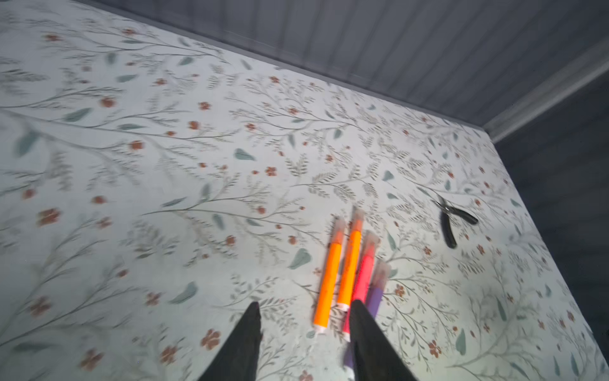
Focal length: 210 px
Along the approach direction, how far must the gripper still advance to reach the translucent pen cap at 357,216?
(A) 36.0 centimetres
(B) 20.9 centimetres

B

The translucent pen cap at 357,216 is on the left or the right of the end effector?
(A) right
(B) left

A

